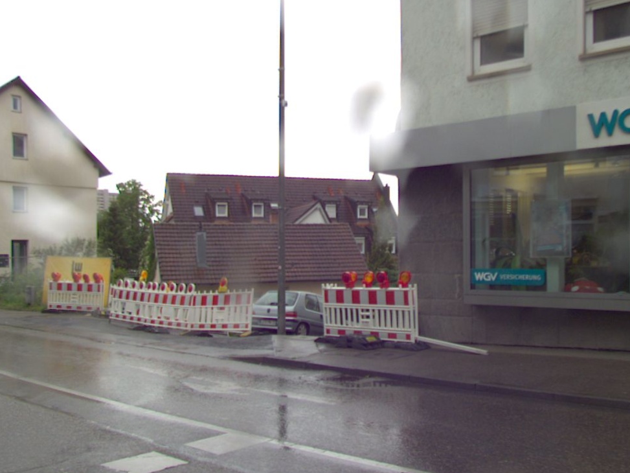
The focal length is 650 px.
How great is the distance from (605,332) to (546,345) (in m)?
0.94

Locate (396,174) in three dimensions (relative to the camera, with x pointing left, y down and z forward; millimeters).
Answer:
(-1539, -1134, 12290)

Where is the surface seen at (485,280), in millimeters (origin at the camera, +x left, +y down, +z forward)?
(-2864, 727, 10868)

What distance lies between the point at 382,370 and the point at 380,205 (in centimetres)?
3757

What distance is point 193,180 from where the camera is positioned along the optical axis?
169 feet

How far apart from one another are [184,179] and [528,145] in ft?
142

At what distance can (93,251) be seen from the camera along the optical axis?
110 feet

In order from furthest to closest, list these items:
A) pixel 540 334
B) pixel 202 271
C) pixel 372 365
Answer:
pixel 202 271 > pixel 540 334 > pixel 372 365

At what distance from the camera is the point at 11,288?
28.6m

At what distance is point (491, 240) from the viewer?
11.2 m

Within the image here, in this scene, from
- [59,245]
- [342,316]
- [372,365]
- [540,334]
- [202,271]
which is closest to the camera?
[372,365]

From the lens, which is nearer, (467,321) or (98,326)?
(467,321)

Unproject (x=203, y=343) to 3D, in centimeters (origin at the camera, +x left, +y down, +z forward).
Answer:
(240, 225, 1379)

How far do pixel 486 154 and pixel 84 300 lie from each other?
1558cm

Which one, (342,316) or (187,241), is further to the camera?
(187,241)

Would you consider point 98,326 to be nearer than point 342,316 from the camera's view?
No

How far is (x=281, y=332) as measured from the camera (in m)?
15.9

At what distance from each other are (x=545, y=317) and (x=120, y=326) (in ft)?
42.6

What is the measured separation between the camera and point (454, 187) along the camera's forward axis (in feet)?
37.8

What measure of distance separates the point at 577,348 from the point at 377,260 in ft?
119

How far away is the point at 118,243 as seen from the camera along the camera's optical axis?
7958cm

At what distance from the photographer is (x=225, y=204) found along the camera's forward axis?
49142 millimetres

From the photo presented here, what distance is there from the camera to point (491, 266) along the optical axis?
11.3 metres
